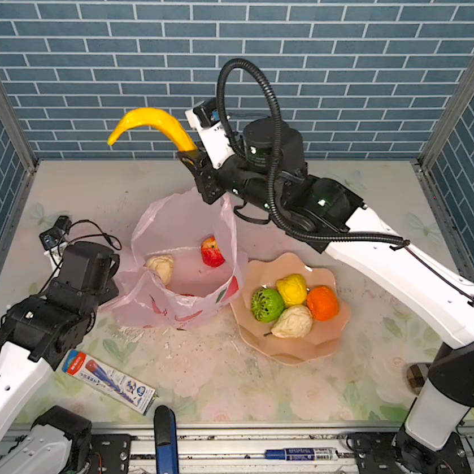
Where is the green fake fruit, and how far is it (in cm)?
(268, 305), 86.9 cm
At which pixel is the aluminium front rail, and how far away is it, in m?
(294, 455), 0.744 m
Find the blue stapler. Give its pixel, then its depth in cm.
(167, 464), 71.3 cm
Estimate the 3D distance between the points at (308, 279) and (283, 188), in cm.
51.8
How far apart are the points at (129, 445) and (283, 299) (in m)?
0.409
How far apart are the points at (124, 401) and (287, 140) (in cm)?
61.8
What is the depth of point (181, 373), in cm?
85.3
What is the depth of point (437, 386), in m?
0.500
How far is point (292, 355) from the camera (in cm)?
83.7
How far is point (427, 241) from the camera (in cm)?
106.8
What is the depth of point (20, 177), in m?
1.244
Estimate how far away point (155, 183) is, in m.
1.194
